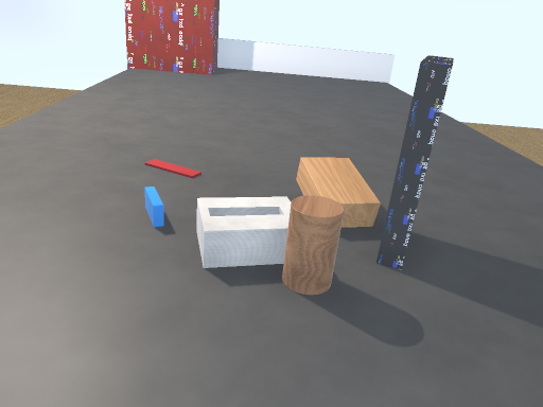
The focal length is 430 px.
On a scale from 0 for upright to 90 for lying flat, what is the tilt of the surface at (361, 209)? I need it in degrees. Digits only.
10

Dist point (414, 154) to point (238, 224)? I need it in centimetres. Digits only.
18.7

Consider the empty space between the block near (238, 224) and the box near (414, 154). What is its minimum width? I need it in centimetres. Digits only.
8.2

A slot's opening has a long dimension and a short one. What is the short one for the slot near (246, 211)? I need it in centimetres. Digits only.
2.1

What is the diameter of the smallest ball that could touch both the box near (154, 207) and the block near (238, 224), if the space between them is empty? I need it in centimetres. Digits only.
3.9

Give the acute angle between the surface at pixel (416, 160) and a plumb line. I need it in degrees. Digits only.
0

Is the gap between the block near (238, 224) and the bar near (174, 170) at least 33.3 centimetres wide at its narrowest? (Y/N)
N

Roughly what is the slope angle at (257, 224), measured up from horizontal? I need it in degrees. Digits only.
1

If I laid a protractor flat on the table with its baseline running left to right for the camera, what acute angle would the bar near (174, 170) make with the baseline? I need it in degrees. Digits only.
27

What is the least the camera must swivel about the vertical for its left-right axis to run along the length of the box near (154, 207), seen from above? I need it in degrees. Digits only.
66

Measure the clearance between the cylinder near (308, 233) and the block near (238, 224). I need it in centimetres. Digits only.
0.8

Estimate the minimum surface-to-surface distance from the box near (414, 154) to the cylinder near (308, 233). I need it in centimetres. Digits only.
6.7

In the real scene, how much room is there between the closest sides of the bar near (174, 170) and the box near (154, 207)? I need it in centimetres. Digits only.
11.3

